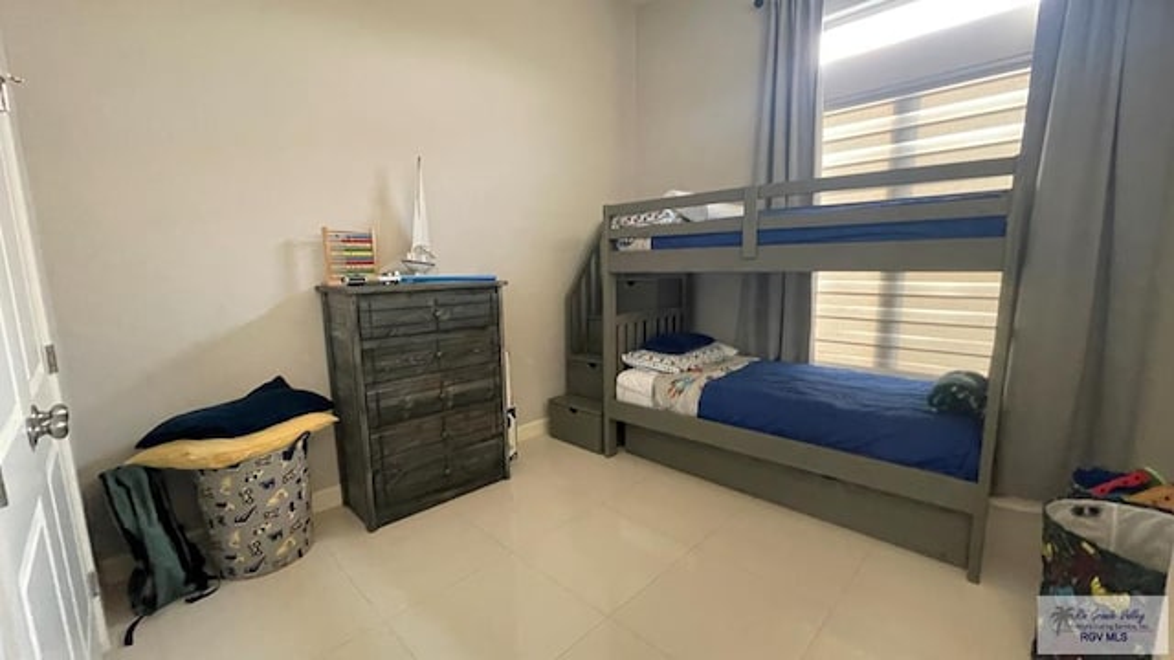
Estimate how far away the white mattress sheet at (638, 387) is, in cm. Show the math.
Edges: (616, 383), (654, 390)
Real size ≈ 23.1 cm
Size in the image = √((654 - 616)² + (390 - 383)²) = 39 px
Focal length ≈ 470 px
Depth = focal length × real size / size in the image = 470 × 23.1 / 39 = 278.4 cm
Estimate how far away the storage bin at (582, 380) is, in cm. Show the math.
Edges: (584, 354), (584, 398)
Real size ≈ 30.4 cm
Size in the image = 398 - 354 = 44 px
Depth = focal length × real size / size in the image = 470 × 30.4 / 44 = 324.7 cm
